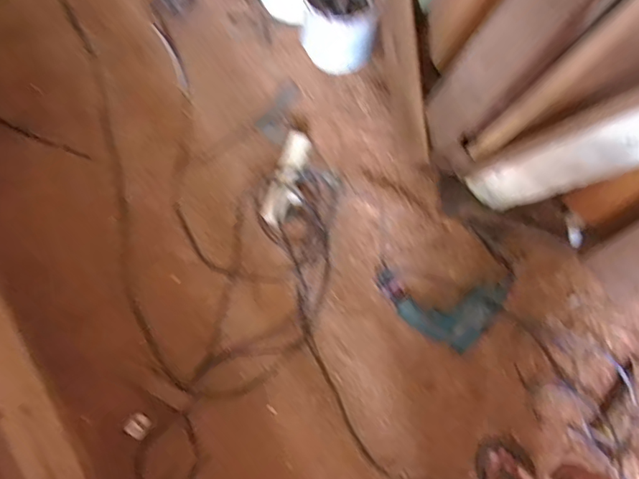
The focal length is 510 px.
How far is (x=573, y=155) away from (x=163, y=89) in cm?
93.7

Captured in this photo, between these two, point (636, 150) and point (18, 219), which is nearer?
point (636, 150)

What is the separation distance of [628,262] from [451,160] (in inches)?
17.54

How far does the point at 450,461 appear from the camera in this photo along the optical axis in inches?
42.24

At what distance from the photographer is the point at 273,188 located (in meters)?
1.139

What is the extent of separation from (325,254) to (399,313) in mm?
212

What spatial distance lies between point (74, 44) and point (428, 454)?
50.19 inches

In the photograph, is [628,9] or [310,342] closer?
[628,9]

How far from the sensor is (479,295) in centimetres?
113.0

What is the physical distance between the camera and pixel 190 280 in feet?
3.805

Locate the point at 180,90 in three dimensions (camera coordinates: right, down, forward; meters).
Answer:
(-0.342, -0.368, 1.242)

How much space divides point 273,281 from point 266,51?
564 mm

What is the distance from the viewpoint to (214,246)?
3.857 ft

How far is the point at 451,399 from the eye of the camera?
1.091 m

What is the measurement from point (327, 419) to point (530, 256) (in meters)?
0.589

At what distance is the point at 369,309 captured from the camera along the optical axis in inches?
44.51

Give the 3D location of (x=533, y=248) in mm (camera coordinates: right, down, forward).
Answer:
(496, 20, 1165)

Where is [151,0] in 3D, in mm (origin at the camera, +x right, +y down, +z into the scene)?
(-415, -590, 1235)

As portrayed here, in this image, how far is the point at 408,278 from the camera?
1135 millimetres

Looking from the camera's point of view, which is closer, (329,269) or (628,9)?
(628,9)

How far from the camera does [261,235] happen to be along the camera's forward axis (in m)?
1.172
